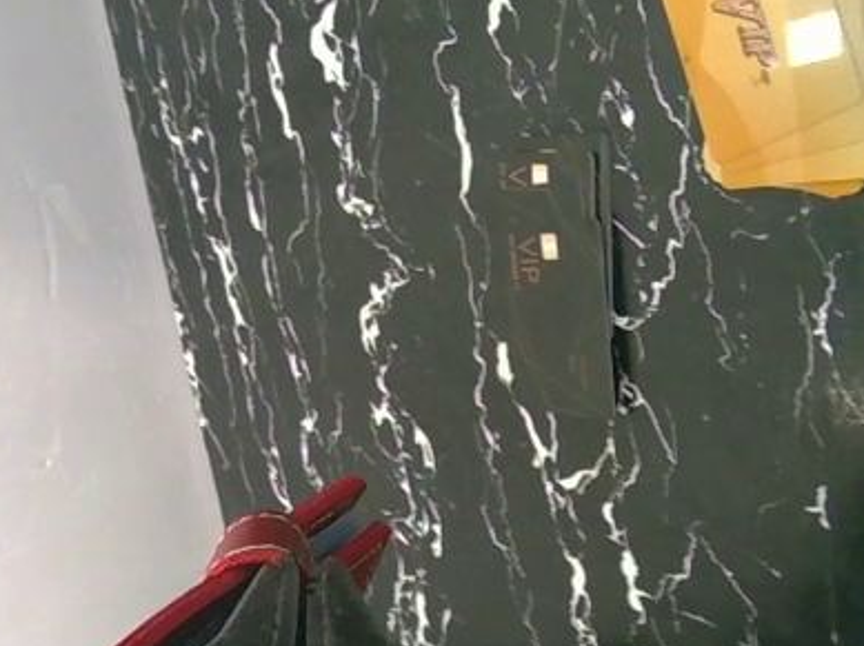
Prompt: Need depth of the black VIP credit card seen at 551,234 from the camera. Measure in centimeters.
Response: 40.9 cm

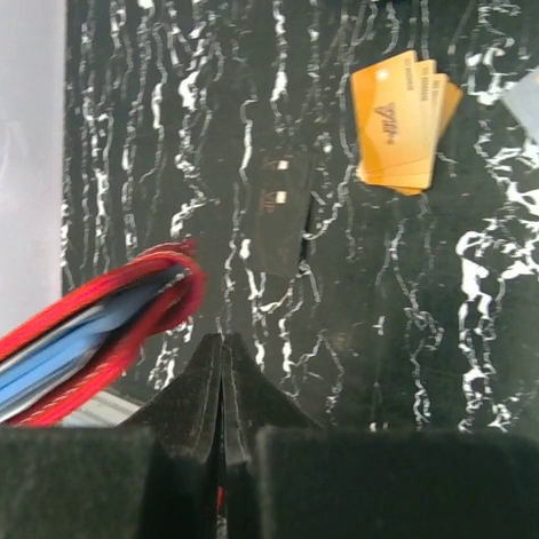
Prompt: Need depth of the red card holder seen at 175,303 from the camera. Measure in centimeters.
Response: 12.9 cm

